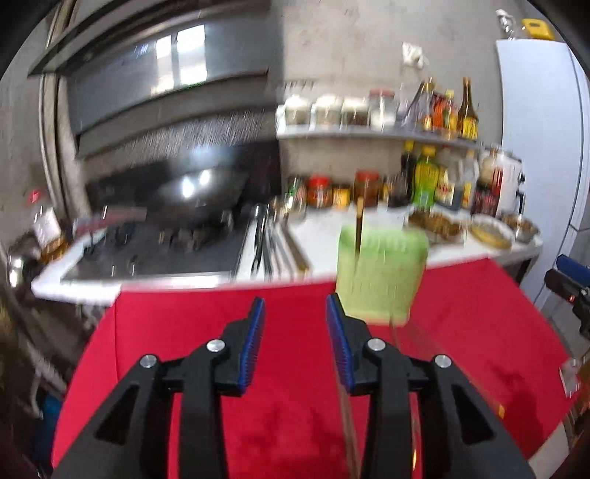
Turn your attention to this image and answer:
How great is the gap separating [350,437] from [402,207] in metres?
0.777

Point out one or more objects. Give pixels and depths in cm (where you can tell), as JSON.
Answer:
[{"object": "white fridge", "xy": [542, 147]}, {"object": "red cloth", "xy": [207, 332], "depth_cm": 36.0}, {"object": "green slotted utensil holder", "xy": [382, 273], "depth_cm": 31.6}]

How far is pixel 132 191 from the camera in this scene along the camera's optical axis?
757 mm

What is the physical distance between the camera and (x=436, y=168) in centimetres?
71.2

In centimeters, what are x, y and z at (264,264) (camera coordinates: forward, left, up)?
(53.2, 7.0, -3.8)

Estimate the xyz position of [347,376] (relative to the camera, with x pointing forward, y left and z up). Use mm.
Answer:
(66, -18, -43)

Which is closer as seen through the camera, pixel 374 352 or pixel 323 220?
pixel 374 352

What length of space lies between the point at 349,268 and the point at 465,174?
79.1 centimetres

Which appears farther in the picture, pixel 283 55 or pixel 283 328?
pixel 283 55

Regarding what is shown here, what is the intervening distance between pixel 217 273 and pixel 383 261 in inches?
14.14

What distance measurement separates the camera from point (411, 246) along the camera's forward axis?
1.136ft

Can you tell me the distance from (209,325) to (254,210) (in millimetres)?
474

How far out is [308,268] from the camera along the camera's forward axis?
0.511 m

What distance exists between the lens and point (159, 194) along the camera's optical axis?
653 millimetres

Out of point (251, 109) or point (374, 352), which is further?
point (251, 109)

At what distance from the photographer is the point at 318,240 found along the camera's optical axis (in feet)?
2.035

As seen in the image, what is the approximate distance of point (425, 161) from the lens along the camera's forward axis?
71.5cm

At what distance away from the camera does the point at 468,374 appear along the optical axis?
236 mm
